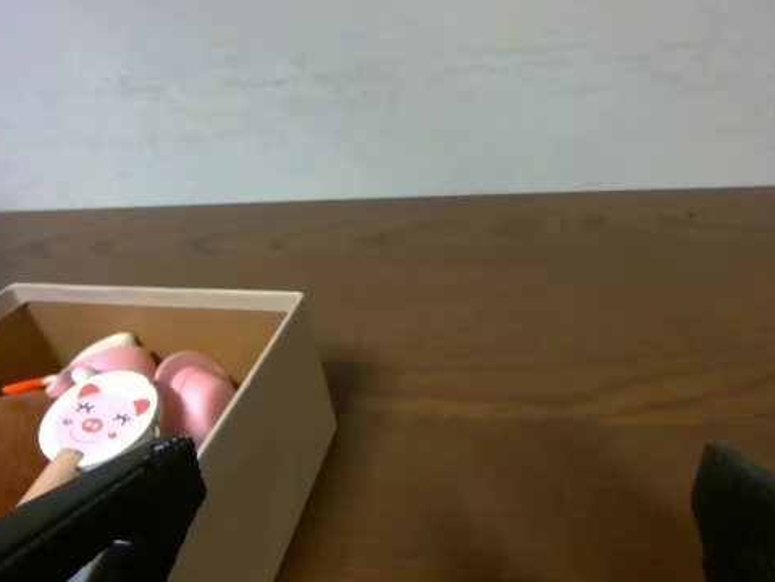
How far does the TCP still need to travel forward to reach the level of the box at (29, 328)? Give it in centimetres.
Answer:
19.5 centimetres
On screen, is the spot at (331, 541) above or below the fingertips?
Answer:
Below
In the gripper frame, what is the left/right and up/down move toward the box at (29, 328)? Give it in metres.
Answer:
0.243 metres left, then 0.077 metres down
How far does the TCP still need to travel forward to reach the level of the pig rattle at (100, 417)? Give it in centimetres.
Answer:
12.5 centimetres
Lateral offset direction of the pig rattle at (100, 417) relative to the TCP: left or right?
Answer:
Left
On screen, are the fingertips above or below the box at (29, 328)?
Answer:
Below
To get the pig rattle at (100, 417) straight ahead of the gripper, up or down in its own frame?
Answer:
Down
